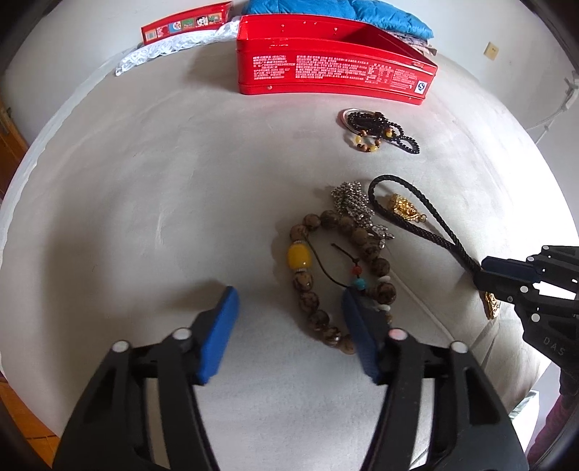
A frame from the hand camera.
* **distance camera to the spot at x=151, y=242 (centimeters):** 13
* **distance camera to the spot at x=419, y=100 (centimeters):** 22
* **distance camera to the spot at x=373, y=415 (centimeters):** 9
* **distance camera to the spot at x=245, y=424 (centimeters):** 9
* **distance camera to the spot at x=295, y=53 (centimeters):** 16
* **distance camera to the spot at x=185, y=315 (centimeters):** 11
